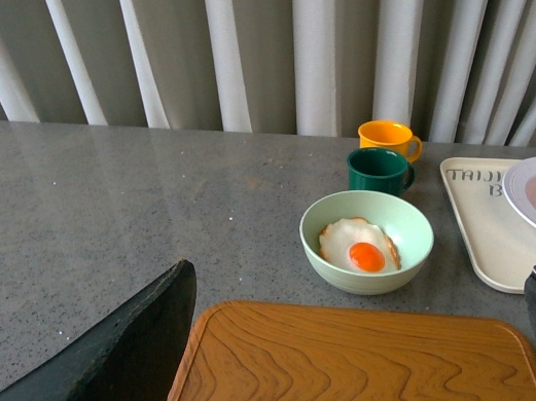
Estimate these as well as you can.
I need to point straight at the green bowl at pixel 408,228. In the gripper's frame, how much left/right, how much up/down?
right: 8.4 centimetres and down: 18.2 centimetres

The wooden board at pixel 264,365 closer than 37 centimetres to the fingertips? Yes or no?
yes

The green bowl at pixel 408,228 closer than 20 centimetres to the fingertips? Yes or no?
no

